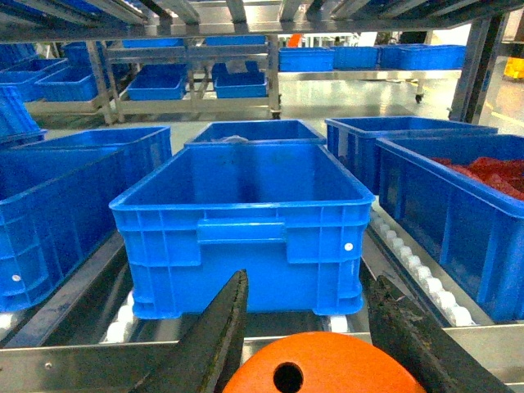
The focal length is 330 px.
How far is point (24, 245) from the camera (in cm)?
45.9
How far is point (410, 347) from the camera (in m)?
0.070
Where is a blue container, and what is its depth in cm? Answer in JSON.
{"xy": [57, 192], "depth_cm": 52.5}
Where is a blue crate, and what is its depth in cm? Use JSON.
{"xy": [279, 212], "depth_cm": 38.8}
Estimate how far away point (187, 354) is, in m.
0.067
